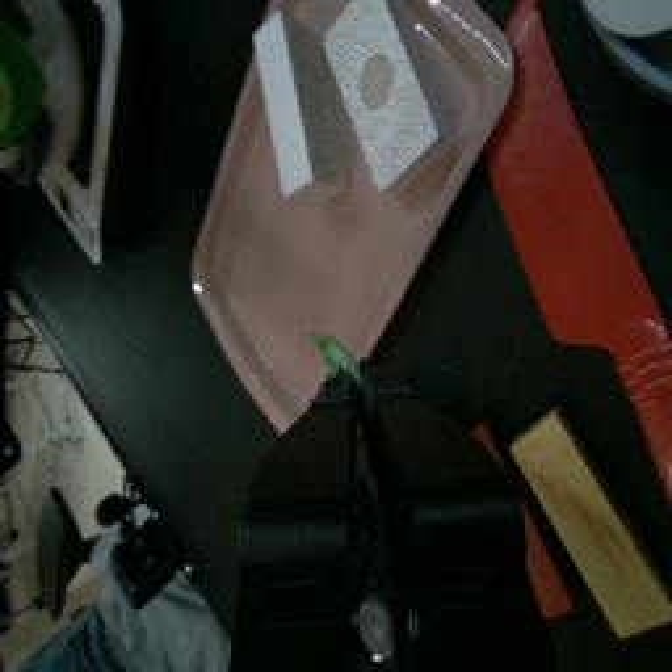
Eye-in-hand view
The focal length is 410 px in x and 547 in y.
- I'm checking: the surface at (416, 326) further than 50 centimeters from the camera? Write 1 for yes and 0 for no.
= 0
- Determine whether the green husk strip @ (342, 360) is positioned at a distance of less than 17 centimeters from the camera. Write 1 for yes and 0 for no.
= 1
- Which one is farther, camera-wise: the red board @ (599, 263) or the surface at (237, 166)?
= surface at (237, 166)
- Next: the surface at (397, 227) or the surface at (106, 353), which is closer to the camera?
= surface at (397, 227)
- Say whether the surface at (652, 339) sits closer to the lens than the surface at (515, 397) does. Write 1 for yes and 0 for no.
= 1
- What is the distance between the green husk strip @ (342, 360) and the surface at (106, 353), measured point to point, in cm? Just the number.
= 42.5
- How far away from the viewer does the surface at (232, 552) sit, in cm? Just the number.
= 35.4
